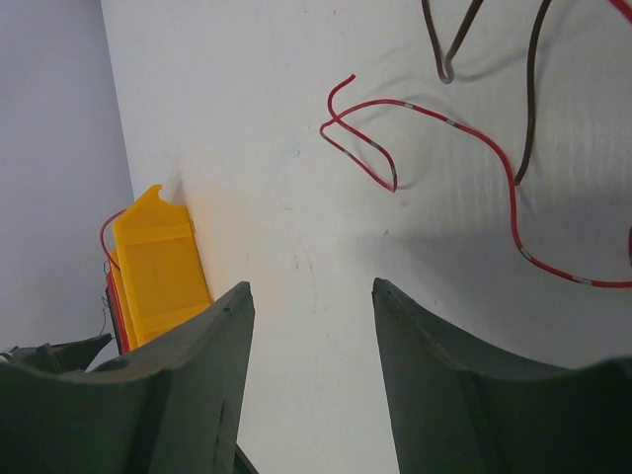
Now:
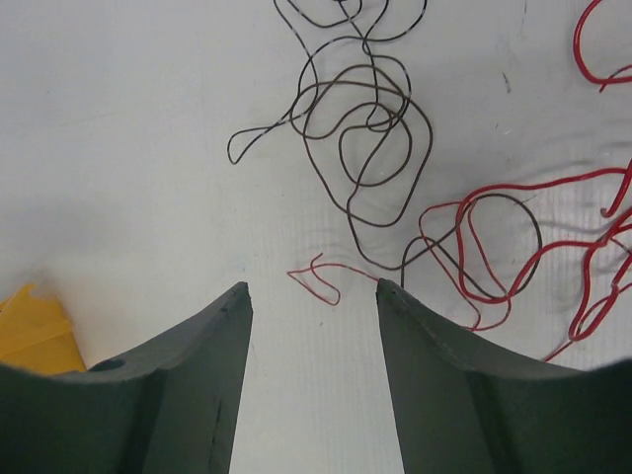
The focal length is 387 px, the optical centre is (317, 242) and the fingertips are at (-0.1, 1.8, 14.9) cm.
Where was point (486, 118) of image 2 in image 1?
out of view
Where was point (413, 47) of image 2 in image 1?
out of view
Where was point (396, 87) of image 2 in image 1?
out of view
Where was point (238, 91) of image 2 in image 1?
out of view
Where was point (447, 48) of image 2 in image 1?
out of view
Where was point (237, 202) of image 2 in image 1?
[288, 51]
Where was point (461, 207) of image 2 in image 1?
out of view
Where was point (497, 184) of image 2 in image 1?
out of view
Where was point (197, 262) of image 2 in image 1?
[261, 151]
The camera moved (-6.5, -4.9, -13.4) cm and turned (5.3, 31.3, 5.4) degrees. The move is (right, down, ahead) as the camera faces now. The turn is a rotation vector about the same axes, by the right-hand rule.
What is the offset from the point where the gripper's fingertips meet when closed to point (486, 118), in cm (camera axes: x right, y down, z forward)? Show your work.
Same point in image 1: out of view, so can't triangulate
Estimated depth ≈ 22.4 cm
Right of the camera ≈ 9.9 cm
Down from the camera ≈ -7.3 cm
From the fingertips = (right, down, depth) − fingertips = (9.9, -7.3, 22.4) − (-0.1, 1.8, 14.9) = (10.0, -9.1, 7.5) cm
Would the fingertips close on that exact spot? no
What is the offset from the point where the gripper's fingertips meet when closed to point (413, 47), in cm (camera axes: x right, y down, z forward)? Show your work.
Same point in image 1: out of view, so can't triangulate
Estimated depth ≈ 23.5 cm
Right of the camera = (x − centre x) × depth / focal length = (413 − 317) × 23.5 / 387 = 5.8 cm
Down from the camera = (y − centre y) × depth / focal length = (47 − 242) × 23.5 / 387 = -11.8 cm
From the fingertips = (right, down, depth) − fingertips = (5.8, -11.8, 23.5) − (-0.1, 1.8, 14.9) = (5.9, -13.6, 8.6) cm
Would the fingertips close on that exact spot? no
